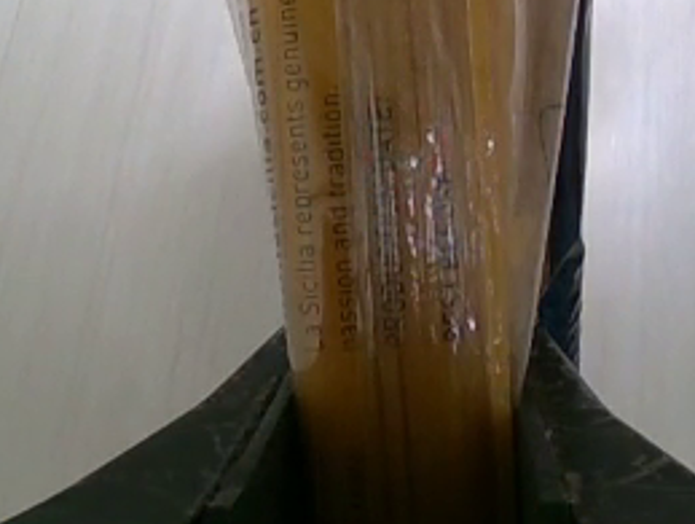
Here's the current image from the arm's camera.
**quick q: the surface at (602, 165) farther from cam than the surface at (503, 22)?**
Yes

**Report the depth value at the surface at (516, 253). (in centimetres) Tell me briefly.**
Maybe 11.2 cm.

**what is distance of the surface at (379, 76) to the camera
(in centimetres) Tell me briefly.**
About 10.5 cm.

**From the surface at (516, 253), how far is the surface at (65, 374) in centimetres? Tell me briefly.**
~12.5 cm

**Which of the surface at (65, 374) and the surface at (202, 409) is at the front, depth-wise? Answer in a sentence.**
The surface at (202, 409) is closer.

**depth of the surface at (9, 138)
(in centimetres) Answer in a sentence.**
I'd say 23.2 cm.

